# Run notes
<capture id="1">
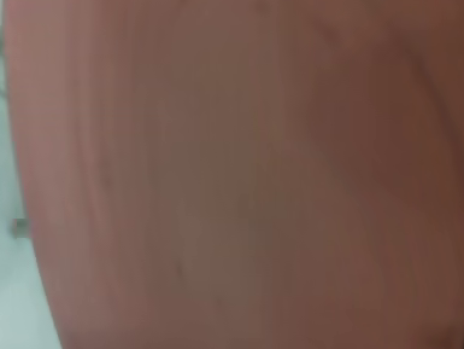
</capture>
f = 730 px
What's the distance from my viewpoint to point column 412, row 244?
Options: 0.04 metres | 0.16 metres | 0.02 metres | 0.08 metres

0.16 metres

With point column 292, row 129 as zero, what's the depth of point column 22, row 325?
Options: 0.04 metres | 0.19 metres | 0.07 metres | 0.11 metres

0.19 metres

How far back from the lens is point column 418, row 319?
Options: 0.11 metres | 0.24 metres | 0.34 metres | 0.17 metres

0.17 metres

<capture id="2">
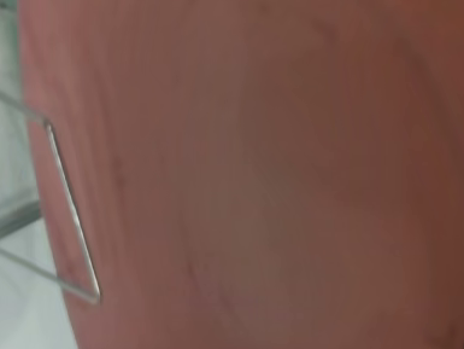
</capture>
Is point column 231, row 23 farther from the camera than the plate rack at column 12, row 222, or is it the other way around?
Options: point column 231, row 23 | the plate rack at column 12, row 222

the plate rack at column 12, row 222

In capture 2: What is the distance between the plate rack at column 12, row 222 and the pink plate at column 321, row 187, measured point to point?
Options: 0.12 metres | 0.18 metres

0.18 metres

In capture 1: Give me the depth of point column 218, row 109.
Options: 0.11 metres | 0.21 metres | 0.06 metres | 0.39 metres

0.21 metres

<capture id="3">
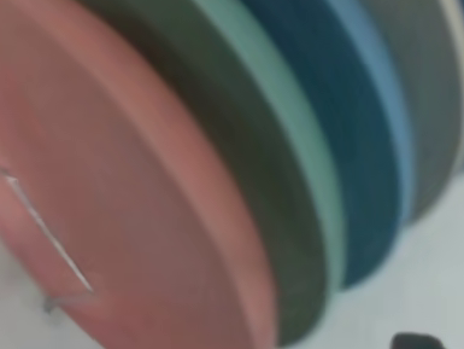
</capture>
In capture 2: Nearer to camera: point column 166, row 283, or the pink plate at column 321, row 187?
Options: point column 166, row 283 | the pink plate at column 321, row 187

the pink plate at column 321, row 187

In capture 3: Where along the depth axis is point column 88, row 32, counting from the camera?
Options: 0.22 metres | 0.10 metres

0.22 metres

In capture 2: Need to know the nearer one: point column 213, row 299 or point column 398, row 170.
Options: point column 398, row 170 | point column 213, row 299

point column 398, row 170

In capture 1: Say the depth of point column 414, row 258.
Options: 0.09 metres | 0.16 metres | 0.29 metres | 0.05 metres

0.16 metres

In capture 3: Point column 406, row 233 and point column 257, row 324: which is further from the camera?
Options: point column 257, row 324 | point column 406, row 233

point column 406, row 233

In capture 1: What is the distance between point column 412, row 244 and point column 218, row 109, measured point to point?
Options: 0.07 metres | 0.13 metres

0.07 metres

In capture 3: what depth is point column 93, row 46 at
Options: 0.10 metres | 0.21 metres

0.21 metres

